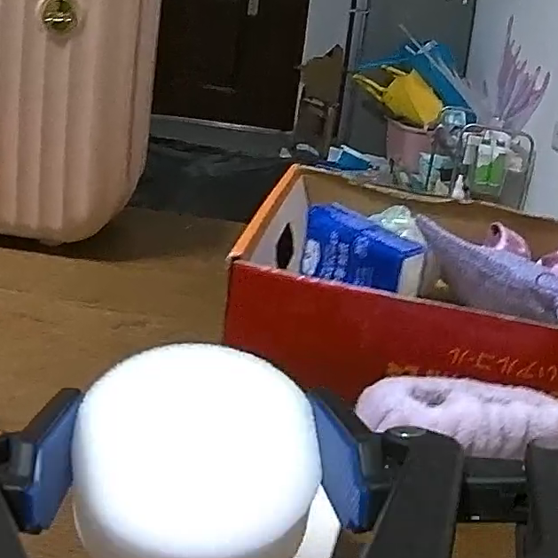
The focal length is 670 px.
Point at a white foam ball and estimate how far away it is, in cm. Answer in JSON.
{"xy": [194, 447], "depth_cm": 11.8}
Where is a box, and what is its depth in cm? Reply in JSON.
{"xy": [378, 332], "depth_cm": 32.6}
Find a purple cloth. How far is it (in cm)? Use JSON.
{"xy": [504, 271], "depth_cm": 39.5}
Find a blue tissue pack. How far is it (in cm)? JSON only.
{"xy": [357, 246], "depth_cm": 34.7}
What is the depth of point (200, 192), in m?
1.302
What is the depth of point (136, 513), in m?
0.110
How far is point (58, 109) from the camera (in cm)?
45.5
